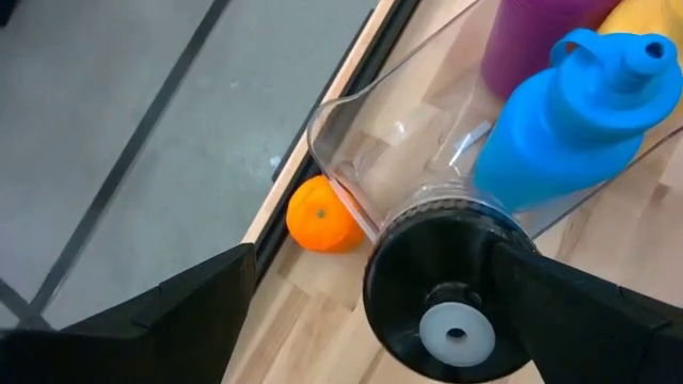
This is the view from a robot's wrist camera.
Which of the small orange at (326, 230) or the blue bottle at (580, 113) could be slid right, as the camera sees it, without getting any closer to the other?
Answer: the blue bottle
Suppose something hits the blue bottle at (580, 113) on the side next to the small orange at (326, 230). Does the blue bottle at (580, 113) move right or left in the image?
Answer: right
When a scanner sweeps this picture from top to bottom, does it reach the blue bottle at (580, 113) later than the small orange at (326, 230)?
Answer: no
